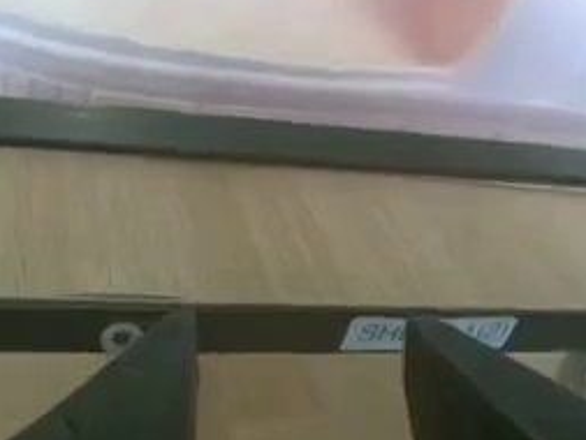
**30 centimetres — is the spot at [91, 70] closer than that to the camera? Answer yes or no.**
Yes.

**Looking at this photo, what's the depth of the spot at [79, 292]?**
12.4 centimetres.

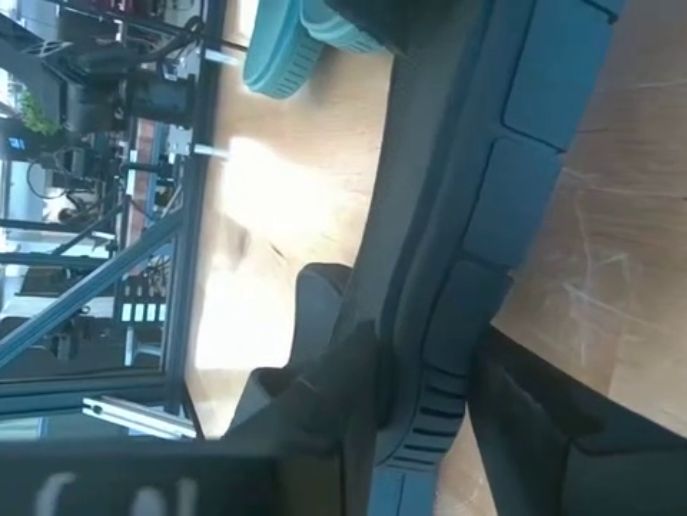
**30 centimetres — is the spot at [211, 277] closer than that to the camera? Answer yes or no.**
No.

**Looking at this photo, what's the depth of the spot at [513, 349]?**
7.9 centimetres.

